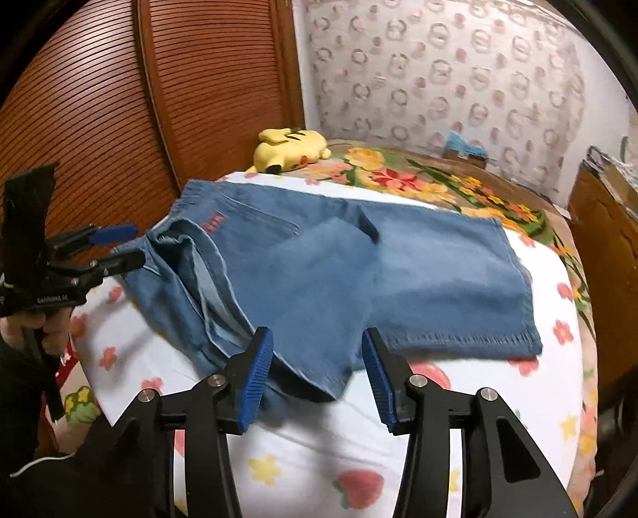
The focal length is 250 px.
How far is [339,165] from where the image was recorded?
1179mm

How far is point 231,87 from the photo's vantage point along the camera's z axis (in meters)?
0.820

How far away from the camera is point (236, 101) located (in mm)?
885

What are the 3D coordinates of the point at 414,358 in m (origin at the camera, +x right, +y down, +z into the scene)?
(0.082, 0.070, 0.191)

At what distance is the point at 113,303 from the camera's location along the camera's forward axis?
0.810 ft

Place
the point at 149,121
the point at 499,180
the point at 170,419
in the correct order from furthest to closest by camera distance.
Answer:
1. the point at 499,180
2. the point at 149,121
3. the point at 170,419

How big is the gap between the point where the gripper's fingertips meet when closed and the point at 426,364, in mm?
113

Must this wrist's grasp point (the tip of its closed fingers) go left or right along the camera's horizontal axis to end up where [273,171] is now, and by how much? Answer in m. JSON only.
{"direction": "left", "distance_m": 0.164}

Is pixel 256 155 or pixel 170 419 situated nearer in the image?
pixel 170 419

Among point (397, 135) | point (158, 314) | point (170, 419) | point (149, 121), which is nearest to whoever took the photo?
point (170, 419)

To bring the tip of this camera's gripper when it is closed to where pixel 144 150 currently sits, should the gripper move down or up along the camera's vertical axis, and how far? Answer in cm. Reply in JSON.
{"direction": "up", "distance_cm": 47.2}

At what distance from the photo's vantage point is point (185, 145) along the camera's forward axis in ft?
2.555

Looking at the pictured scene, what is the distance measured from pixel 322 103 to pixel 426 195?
1580 millimetres

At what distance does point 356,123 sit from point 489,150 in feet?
3.786

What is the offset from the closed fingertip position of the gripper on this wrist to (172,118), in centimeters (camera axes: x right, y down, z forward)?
(-51.7, -59.8, 55.2)

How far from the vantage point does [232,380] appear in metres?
0.081

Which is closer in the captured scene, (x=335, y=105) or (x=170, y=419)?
(x=170, y=419)

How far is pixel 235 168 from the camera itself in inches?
40.81

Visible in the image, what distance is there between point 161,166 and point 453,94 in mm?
1940

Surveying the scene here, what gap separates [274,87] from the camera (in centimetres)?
102.2

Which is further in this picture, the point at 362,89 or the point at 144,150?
the point at 362,89

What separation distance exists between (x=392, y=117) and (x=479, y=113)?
28.66 inches

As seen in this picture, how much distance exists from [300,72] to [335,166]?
1437 millimetres

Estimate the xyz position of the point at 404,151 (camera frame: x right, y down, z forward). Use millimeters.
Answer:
(528, -727, 1310)

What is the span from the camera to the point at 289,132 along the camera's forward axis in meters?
1.117

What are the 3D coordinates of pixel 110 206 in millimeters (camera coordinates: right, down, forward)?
(-696, -230, 629)

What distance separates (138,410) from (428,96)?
2.166 metres
